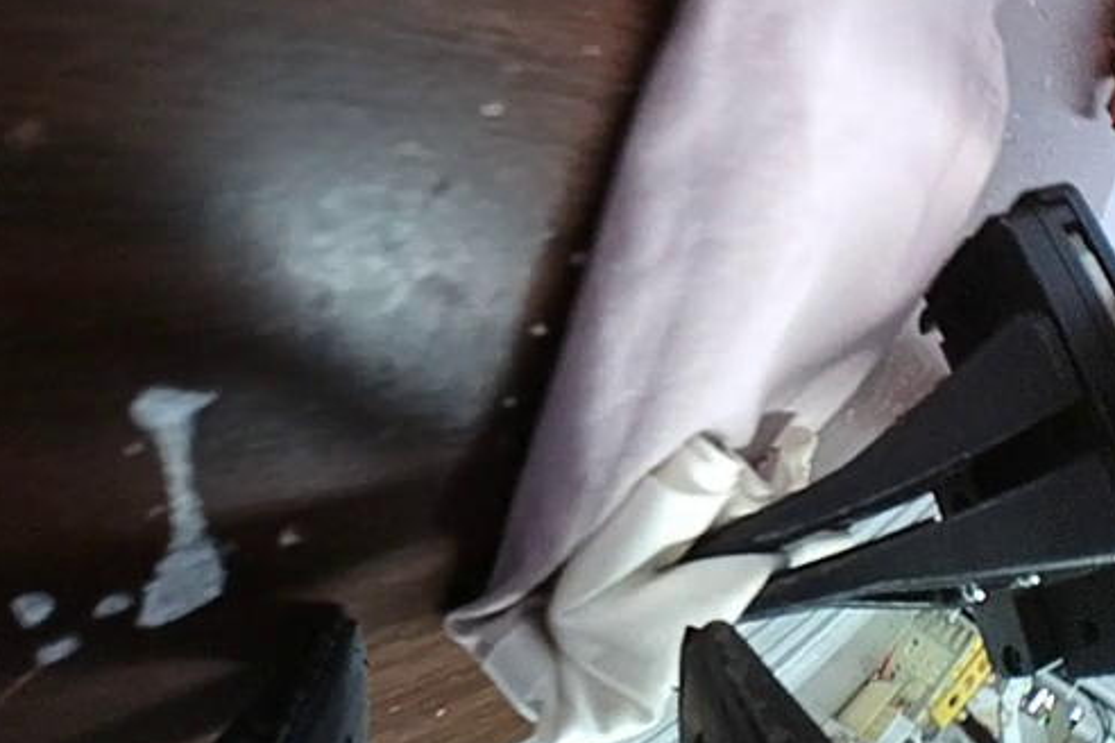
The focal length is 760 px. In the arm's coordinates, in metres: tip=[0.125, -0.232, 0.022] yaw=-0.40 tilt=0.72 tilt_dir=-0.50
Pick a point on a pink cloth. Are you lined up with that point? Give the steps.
Pink cloth: at (814, 141)
Spot straight below the gripper: (470, 606)
Error right in the image ~ 0.048 m
Error up in the image ~ 0.061 m
Image right, in the arm's axes = (cos(yaw), sin(yaw)) = (cos(-0.40), sin(-0.40)) = (0.921, -0.389)
Image up, in the arm's axes = (-sin(yaw), cos(yaw)) = (0.389, 0.921)
Move = error right * image right + error up * image up = 0.048 * (0.921, -0.389) + 0.061 * (0.389, 0.921) = (0.068, 0.038) m
New position = tip + move = (0.125, -0.232) + (0.068, 0.038) = (0.193, -0.194) m
Distance to move = sqrt(0.068**2 + 0.038**2) = 0.078 m
Lined up (within 0.02 m)? 0.078 >= 0.02, so no
